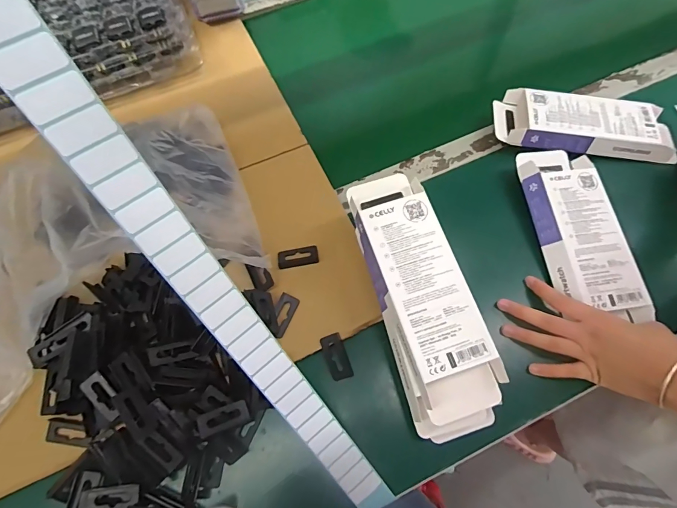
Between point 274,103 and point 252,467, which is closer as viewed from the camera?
point 252,467

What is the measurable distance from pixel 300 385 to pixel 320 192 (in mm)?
268

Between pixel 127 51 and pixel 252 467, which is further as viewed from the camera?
pixel 127 51

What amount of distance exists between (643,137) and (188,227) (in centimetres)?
56.2

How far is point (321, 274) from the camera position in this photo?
1.451 feet

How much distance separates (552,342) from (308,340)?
25.8 cm

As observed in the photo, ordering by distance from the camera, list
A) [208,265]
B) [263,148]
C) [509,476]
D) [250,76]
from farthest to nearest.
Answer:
[509,476] > [250,76] > [263,148] > [208,265]

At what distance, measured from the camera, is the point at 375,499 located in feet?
1.151

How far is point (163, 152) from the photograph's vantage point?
0.447m

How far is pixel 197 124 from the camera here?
19.50 inches

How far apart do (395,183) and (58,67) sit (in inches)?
11.94

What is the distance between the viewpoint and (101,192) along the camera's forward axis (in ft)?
0.679

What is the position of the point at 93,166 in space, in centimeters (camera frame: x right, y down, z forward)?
(-13.0, -4.6, 20.0)

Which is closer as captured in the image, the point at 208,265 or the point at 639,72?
the point at 208,265

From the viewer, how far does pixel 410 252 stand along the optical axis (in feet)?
1.170

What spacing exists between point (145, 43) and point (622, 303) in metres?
0.703

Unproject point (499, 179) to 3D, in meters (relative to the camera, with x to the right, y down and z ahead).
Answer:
(0.219, -0.101, 0.510)

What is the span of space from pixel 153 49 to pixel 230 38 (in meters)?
0.130

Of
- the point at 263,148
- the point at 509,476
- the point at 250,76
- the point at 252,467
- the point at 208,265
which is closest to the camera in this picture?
the point at 208,265

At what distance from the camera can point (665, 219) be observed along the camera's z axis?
1.613 ft

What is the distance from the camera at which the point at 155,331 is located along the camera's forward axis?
0.403m

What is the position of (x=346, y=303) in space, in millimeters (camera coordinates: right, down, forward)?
(9, 56, 426)

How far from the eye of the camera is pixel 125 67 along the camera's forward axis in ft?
1.848
